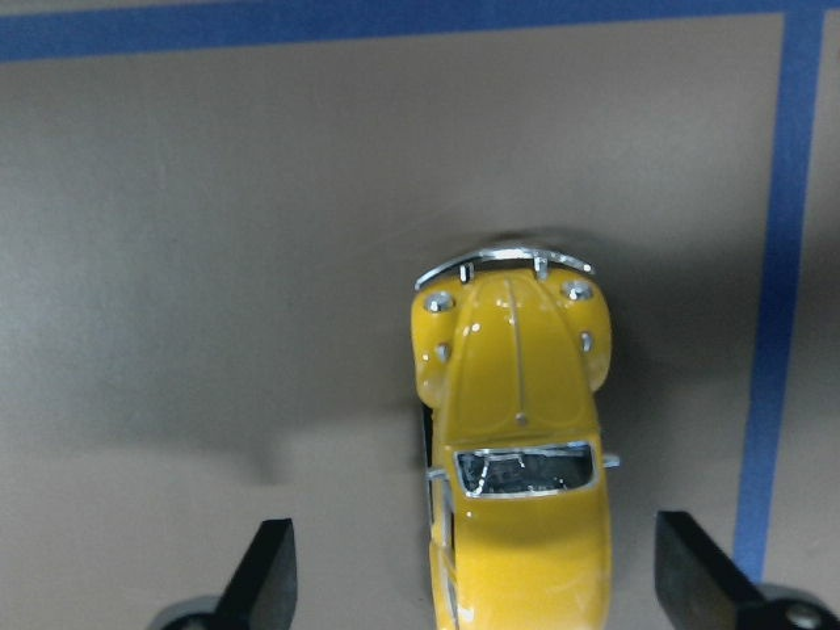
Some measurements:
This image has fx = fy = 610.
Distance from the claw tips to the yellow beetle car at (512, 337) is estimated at 6cm.
